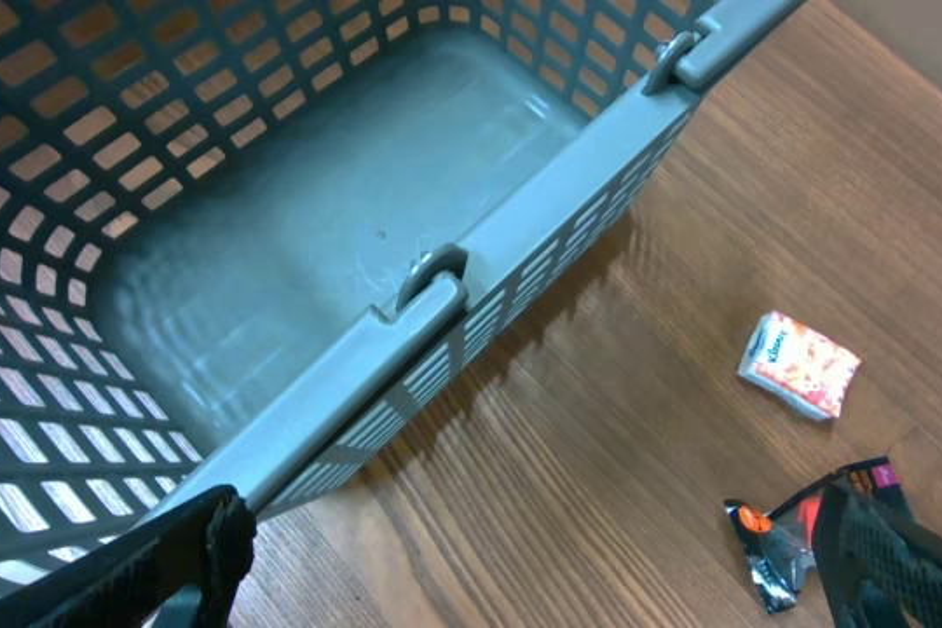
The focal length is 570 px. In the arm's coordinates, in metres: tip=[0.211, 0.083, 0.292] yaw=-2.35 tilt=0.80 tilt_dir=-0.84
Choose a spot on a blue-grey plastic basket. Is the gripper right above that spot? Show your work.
Blue-grey plastic basket: pixel (297, 182)
Spot straight below the gripper: (497, 516)
Gap right in the image ≈ -0.157 m
Gap up in the image ≈ 0.230 m
Image right, in the arm's axes = (cos(yaw), sin(yaw)) = (cos(-2.35), sin(-2.35)) = (-0.703, -0.711)
Image up, in the arm's axes = (-sin(yaw), cos(yaw)) = (0.711, -0.703)
Move = gap right × image right + gap up × image up = -0.157 × (-0.703, -0.711) + 0.230 × (0.711, -0.703) = (0.274, -0.050) m
New position = tip + move = (0.211, 0.083) + (0.274, -0.050) = (0.485, 0.033) m
Length of the move = √(0.274² + (-0.050)²) = 0.279 m
Lined up (within 0.02 m)? 0.279 ≥ 0.02, so no
